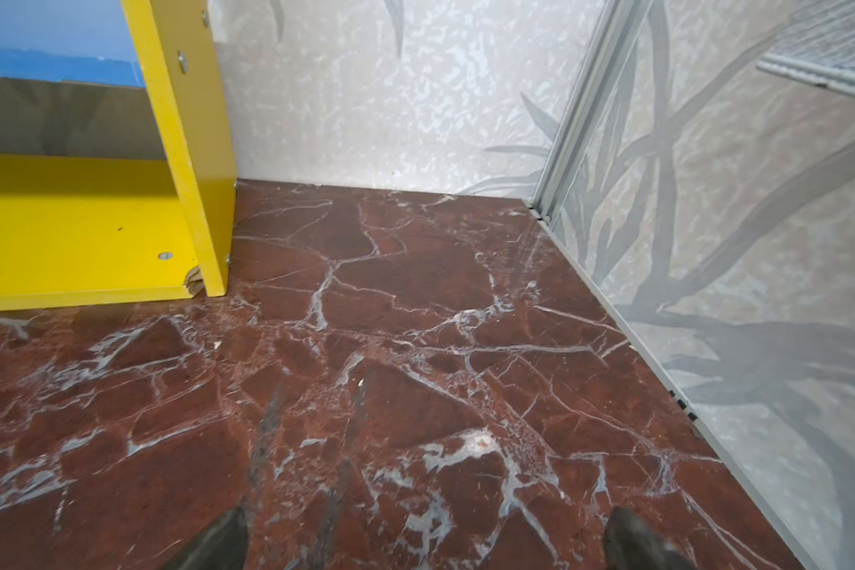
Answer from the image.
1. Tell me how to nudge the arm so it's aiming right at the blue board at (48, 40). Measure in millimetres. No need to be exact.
180 millimetres left / 124 millimetres up
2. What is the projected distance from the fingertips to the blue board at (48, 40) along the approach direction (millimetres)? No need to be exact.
155 millimetres
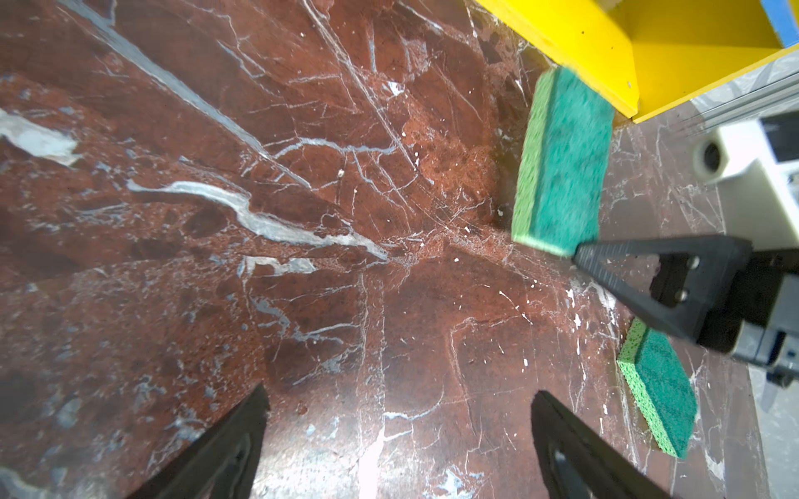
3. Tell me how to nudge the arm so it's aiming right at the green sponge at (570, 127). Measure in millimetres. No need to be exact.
126 millimetres right / 70 millimetres up
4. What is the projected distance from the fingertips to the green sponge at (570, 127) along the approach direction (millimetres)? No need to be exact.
153 millimetres
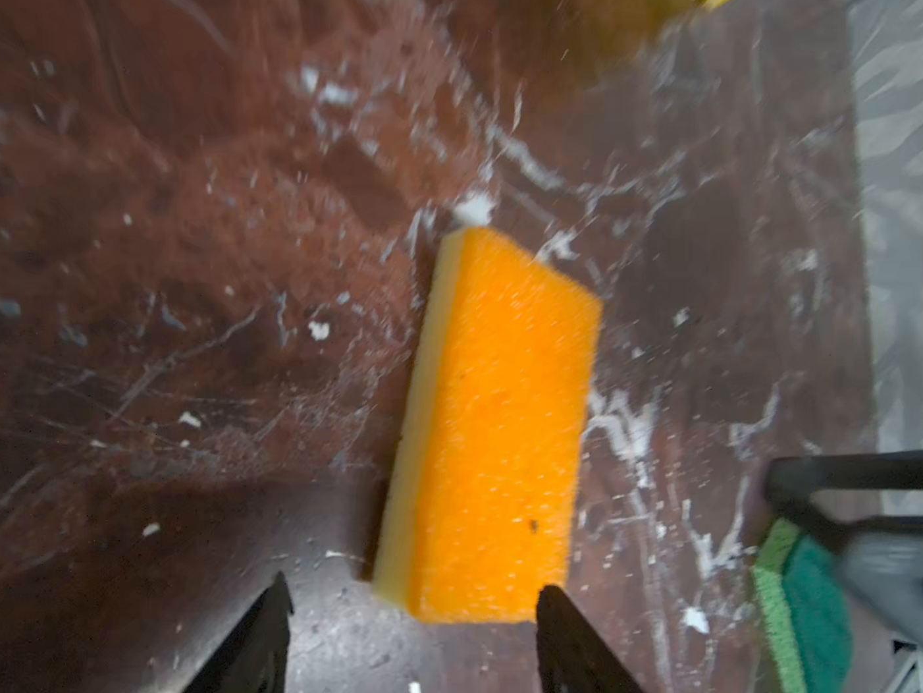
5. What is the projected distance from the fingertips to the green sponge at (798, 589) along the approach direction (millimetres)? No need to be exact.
126 millimetres
